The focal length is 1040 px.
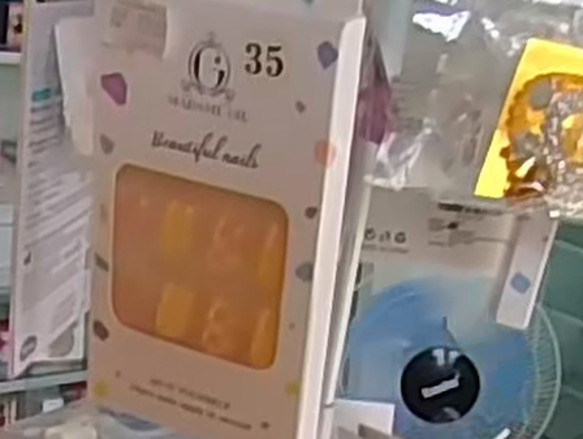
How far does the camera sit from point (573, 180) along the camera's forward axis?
0.846 feet

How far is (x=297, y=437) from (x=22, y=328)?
0.305 ft

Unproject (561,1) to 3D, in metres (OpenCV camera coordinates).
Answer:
(0.064, -0.051, 0.249)

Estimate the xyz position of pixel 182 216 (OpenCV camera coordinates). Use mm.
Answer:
(-29, -1, 277)

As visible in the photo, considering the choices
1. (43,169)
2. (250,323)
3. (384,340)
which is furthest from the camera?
(384,340)

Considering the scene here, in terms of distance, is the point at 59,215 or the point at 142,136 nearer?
the point at 142,136

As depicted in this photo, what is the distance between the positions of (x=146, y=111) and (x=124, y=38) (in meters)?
0.02

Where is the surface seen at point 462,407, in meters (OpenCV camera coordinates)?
(0.285, 0.312, 1.712)

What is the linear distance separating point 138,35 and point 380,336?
4.950 feet

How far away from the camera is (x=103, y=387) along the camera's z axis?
0.30 m

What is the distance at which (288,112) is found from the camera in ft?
0.81

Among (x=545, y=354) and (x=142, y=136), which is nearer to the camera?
(x=142, y=136)

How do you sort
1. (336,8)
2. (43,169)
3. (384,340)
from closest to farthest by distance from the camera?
(336,8)
(43,169)
(384,340)

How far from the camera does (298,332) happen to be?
262mm

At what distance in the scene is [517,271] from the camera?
0.35 m

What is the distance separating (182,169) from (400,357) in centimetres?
150.7

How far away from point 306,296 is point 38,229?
9.4 centimetres

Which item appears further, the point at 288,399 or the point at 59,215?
the point at 59,215

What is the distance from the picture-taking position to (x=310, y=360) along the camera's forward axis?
266 mm

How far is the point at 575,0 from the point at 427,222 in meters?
0.18

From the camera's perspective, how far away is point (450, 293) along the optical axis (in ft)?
5.92

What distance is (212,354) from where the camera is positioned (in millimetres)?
278

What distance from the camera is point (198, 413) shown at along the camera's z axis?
283mm
